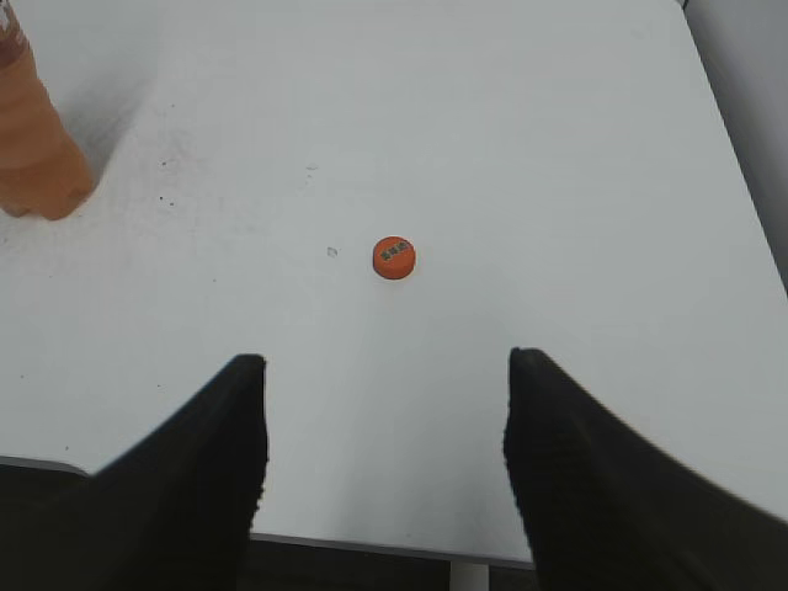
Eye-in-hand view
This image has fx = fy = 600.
what sideways move puts the gripper in line with the label? 0.203m left
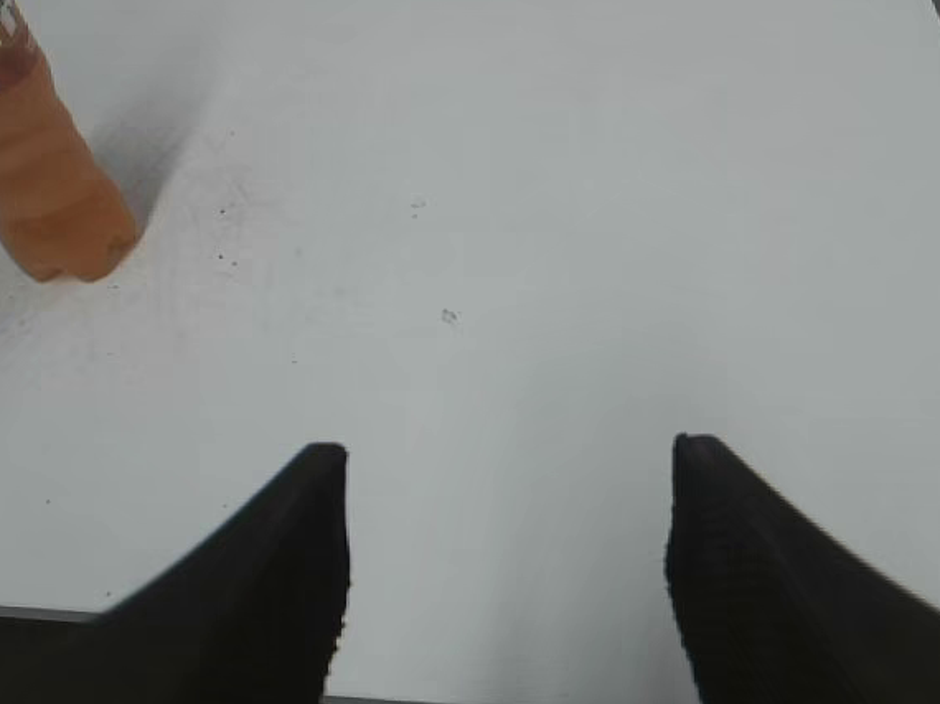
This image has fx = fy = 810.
what sideways move puts the gripper in line with the label @ column 12, row 46? 0.203m left
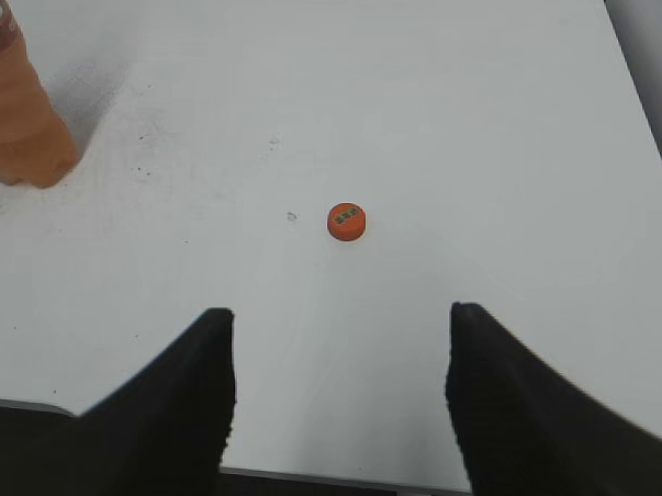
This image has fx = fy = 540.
what sideways move puts the gripper in line with the label @ column 8, row 27? 0.203m left
